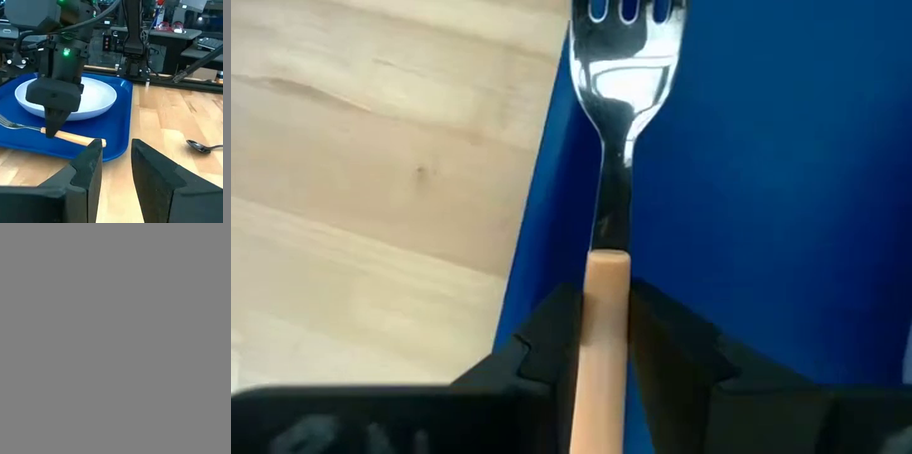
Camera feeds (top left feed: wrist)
> Would you say the fork at [21, 126] is less than 66 cm from the gripper's fingertips? Answer in JSON.
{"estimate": true}
